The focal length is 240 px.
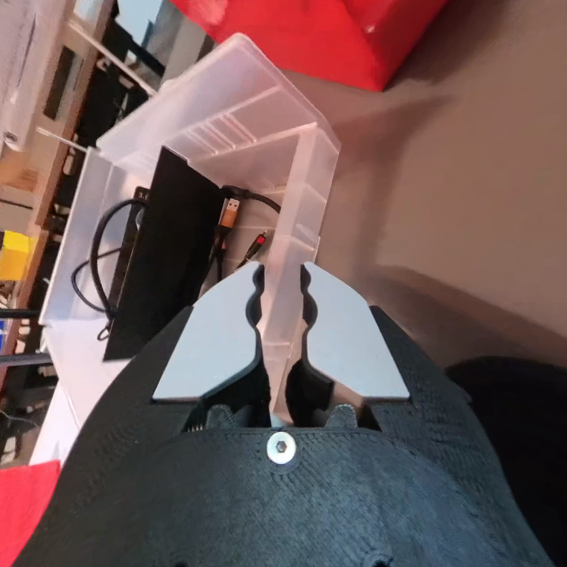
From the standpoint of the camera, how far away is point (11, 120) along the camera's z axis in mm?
298

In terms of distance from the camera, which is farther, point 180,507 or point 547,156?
point 547,156

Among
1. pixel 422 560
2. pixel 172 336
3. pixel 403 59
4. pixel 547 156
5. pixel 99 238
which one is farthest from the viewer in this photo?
pixel 99 238

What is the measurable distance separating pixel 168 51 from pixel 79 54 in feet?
6.534

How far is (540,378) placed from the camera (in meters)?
0.093

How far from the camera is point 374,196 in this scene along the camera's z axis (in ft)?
0.531

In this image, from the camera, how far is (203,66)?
0.125 m

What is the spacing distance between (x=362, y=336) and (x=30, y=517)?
0.706 metres

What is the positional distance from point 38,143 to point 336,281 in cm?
302.7

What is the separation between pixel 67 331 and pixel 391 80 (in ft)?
1.347

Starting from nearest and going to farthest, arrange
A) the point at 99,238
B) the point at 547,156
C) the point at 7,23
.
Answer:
the point at 547,156 < the point at 99,238 < the point at 7,23

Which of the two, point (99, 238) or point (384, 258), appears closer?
point (384, 258)

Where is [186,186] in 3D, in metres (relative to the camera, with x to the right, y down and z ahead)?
(-0.090, -0.091, 0.223)

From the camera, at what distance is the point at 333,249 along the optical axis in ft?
0.571

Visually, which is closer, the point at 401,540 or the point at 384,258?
the point at 401,540

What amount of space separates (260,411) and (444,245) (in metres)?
0.161

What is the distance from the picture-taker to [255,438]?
2.00 inches

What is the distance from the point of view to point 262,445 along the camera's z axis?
0.050 meters

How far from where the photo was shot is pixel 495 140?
12.6cm

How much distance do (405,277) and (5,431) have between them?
2.628 meters

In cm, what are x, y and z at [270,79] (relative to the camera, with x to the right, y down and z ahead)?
(-0.7, -10.4, 12.2)

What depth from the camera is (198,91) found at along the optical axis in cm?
14.2

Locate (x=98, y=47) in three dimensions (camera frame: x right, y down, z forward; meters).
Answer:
(-0.268, -0.341, 0.345)
